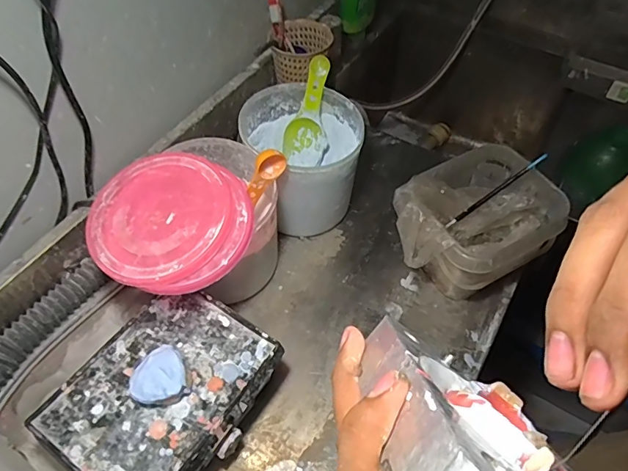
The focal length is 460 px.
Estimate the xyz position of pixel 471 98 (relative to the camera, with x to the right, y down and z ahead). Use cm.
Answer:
(39.6, -34.5, 116.5)

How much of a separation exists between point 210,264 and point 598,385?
0.391m

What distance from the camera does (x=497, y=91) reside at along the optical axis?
1.096m

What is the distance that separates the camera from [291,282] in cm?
64.0

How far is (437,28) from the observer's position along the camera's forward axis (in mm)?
1032

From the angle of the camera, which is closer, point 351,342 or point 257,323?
point 351,342

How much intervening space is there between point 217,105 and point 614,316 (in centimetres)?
65.5

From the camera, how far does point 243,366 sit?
0.481 metres

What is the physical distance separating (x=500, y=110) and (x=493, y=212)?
0.658 meters

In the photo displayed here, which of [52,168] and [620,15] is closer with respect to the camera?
[52,168]

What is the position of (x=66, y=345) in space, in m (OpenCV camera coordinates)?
(-0.308, 0.137, 0.575)

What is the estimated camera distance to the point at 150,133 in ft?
2.122

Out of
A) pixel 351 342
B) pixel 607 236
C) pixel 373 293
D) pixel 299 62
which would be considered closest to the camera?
pixel 607 236

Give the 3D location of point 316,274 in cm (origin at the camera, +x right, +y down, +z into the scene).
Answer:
(0.4, 5.4, 64.8)

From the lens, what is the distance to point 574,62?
83.5 centimetres

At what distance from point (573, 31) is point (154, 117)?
0.850m

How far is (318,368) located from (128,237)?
27.0 cm

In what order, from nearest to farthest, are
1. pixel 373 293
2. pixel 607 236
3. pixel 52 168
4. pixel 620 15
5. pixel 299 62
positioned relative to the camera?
pixel 607 236 < pixel 52 168 < pixel 373 293 < pixel 299 62 < pixel 620 15

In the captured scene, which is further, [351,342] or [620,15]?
[620,15]

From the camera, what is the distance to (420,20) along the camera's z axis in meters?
1.026

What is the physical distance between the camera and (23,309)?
21.75 inches

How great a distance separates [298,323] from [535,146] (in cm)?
87.2

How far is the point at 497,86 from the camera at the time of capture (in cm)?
108.1
